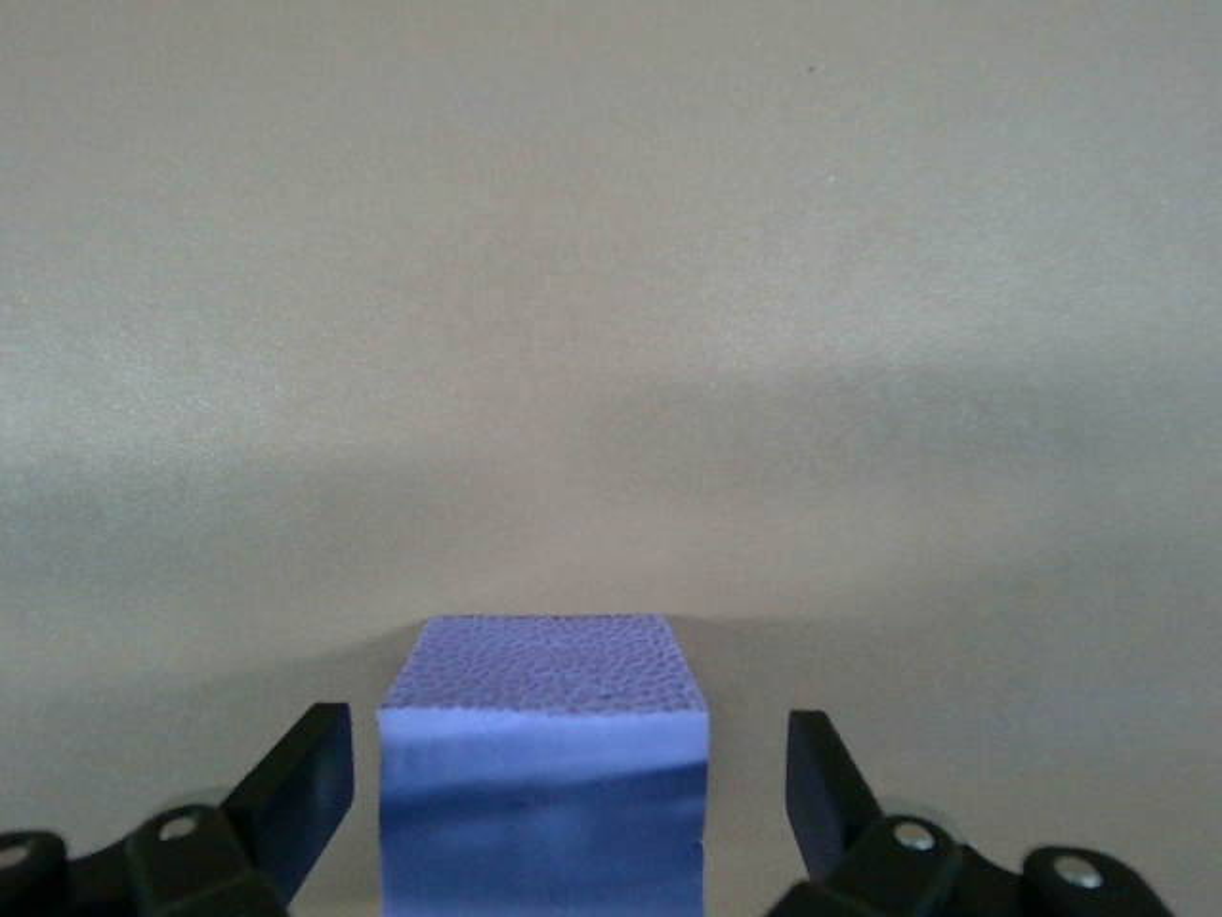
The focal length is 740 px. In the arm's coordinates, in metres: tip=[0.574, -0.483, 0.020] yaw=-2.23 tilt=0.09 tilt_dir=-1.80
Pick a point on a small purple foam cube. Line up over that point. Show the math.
Small purple foam cube: at (545, 755)
Going straight down, the gripper lands at: (570, 746)
Error right in the image ≈ -0.005 m
Error up in the image ≈ 0.015 m
Image right, in the arm's axes = (cos(yaw), sin(yaw)) = (cos(-2.23), sin(-2.23)) = (-0.612, -0.790)
Image up, in the arm's axes = (-sin(yaw), cos(yaw)) = (0.790, -0.612)
Move = error right × image right + error up × image up = -0.005 × (-0.612, -0.790) + 0.015 × (0.790, -0.612) = (0.015, -0.005) m
Target = tip + move = (0.574, -0.483) + (0.015, -0.005) = (0.589, -0.488) m
Length of the move = √(0.015² + (-0.005)²) = 0.016 m
Lined up before moving (within 0.02 m)? 0.016 < 0.02, so yes
